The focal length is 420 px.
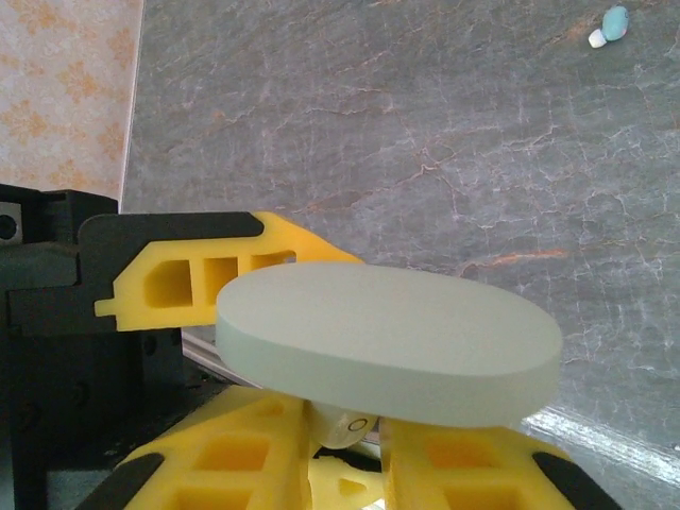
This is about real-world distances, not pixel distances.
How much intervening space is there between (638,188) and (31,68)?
704 millimetres

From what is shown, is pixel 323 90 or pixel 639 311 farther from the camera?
pixel 323 90

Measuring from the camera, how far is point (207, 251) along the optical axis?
9.4 centimetres

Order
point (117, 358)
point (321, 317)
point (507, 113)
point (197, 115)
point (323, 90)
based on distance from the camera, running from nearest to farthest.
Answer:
1. point (321, 317)
2. point (117, 358)
3. point (507, 113)
4. point (323, 90)
5. point (197, 115)

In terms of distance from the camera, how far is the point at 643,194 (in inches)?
11.43

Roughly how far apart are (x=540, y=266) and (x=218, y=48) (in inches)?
17.11

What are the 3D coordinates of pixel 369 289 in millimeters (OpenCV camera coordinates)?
(5, 7, 76)

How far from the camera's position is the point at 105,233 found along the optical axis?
0.088m

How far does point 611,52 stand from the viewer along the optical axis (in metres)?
0.298

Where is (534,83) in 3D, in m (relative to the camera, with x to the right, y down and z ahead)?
(0.150, -0.132, 0.324)

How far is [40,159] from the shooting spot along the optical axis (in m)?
0.579

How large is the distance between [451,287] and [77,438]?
98mm

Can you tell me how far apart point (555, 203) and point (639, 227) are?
57 mm

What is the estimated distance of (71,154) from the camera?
612 millimetres

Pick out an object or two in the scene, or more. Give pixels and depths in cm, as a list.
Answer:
- pale earbud (343,421): 9.6 cm
- lid (393,330): 6.3 cm

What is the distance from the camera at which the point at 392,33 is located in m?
0.383

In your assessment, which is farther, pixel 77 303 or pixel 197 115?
pixel 197 115

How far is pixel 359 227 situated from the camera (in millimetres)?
406
